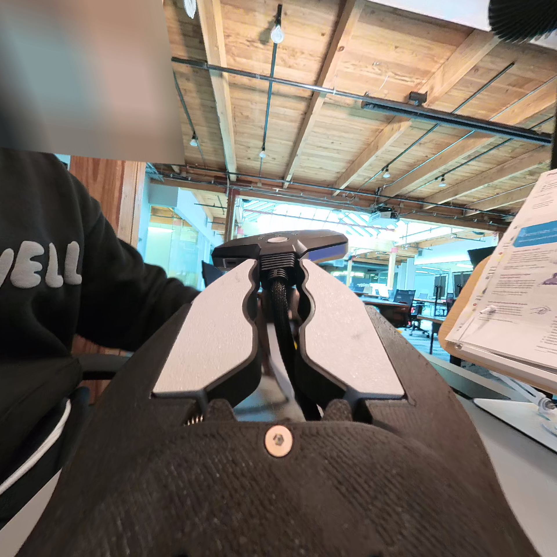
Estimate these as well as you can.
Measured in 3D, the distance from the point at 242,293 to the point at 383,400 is 64 mm.
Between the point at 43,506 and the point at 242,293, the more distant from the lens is the point at 43,506.
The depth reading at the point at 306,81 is 2905 mm.
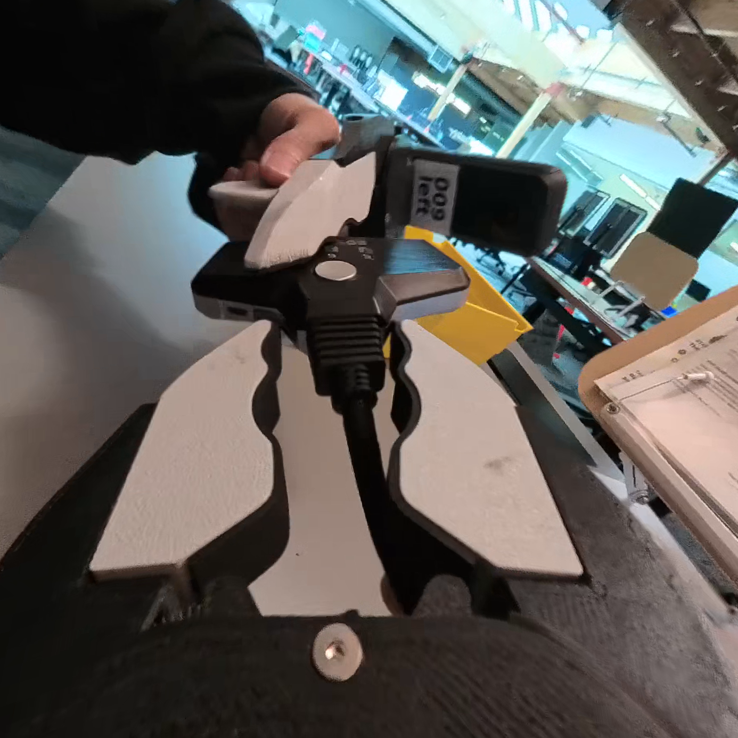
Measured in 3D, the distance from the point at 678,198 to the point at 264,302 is 2217 mm.
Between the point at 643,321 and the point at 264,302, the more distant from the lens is the point at 643,321.
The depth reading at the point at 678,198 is 1821 mm.
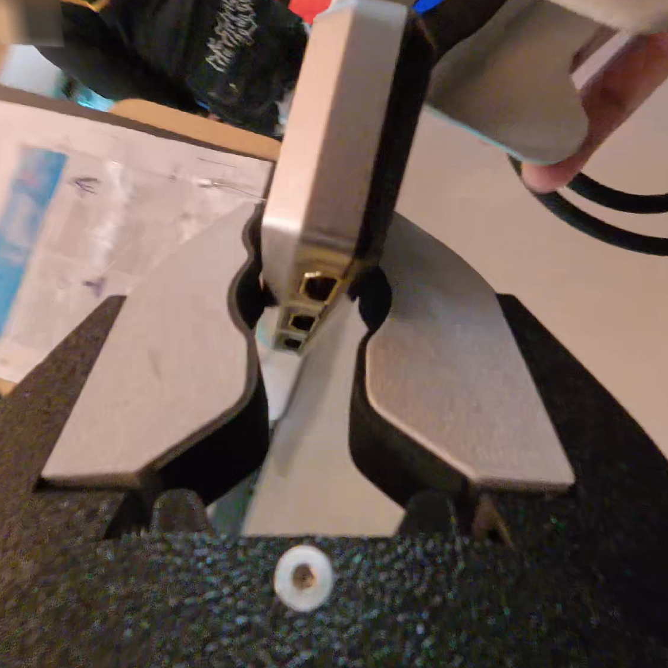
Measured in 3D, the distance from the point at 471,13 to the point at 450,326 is 102 mm.
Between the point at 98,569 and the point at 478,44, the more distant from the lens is the point at 478,44.
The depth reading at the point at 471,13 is 128 mm.
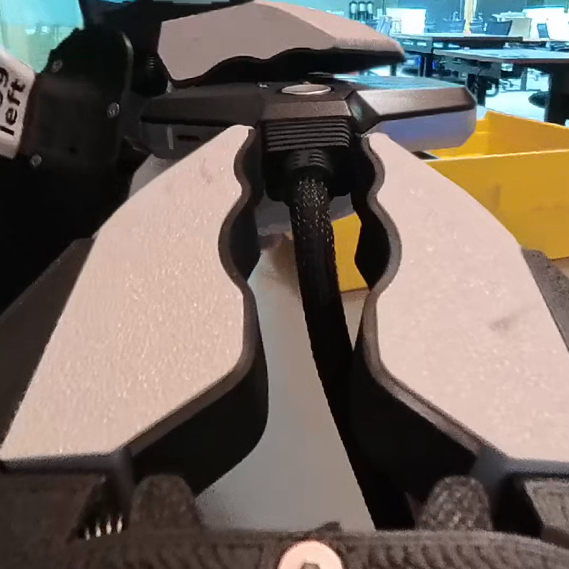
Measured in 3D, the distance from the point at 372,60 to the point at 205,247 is 108 mm.
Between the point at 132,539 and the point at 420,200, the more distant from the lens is the point at 420,200.
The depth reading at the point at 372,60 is 170 mm.
